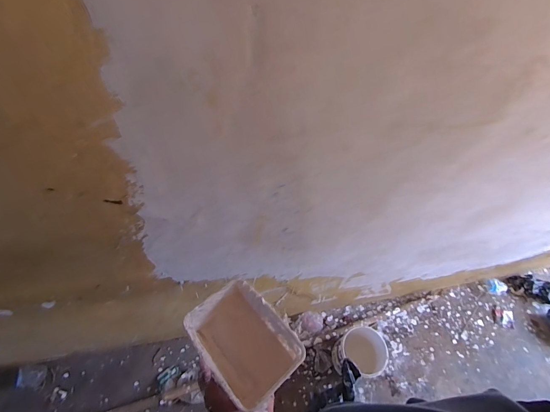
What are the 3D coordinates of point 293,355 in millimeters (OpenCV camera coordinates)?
(27, 225, 500)

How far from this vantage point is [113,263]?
2.432ft

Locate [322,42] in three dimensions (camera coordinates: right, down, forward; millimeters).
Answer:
(56, -192, 375)

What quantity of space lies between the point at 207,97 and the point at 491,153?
59.1cm

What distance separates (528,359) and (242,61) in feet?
5.87

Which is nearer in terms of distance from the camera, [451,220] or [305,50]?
[305,50]

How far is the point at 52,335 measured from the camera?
3.383 feet

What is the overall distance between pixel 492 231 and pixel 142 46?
1.18 m

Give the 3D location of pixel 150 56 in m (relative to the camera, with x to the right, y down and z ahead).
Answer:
(-0.134, -0.162, 0.347)

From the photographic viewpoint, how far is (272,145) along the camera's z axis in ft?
1.64

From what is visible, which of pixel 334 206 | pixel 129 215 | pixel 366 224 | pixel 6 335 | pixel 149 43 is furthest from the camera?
pixel 6 335

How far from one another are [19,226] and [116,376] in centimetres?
100.3

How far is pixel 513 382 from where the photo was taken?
4.596ft

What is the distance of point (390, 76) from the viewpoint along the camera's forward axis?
453 mm

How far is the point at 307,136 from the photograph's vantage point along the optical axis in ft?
1.64

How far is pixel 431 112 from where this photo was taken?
0.54m

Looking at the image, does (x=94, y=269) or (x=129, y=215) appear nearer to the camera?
(x=129, y=215)

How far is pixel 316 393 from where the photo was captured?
1312mm

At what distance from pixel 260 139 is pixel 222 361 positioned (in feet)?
1.16

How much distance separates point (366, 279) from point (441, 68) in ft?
2.97

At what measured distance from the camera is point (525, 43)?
1.424 ft

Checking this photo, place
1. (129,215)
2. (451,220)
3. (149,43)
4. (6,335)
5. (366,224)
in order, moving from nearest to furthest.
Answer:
(149,43), (129,215), (366,224), (451,220), (6,335)

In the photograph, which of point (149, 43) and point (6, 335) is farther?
point (6, 335)
